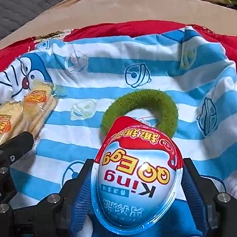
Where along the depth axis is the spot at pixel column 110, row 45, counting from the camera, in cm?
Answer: 22.9cm
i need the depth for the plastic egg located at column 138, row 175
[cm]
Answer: 8.2cm
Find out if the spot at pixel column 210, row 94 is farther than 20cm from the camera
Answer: no
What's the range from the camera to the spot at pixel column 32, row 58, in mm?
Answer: 251mm
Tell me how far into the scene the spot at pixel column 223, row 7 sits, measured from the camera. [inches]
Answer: 20.5in
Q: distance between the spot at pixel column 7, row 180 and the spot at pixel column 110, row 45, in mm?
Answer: 199mm
